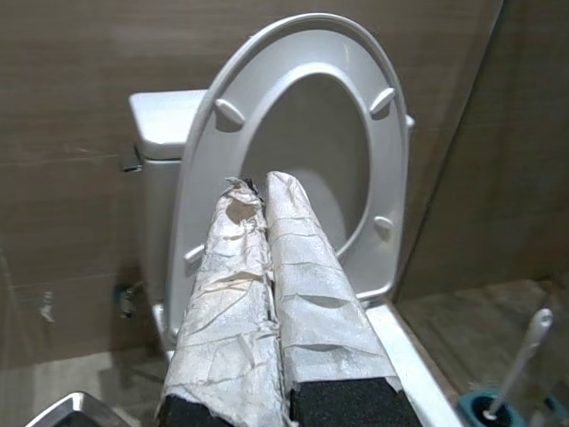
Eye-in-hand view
**What's the camera-distance offset of the spot at (528, 67) beyond the spot at (220, 161)?**
49.5 cm.

**Locate the raised seat and estimate the distance from the camera (cm). If it isn't there, say N/A.**
(213, 168), 63.4 cm

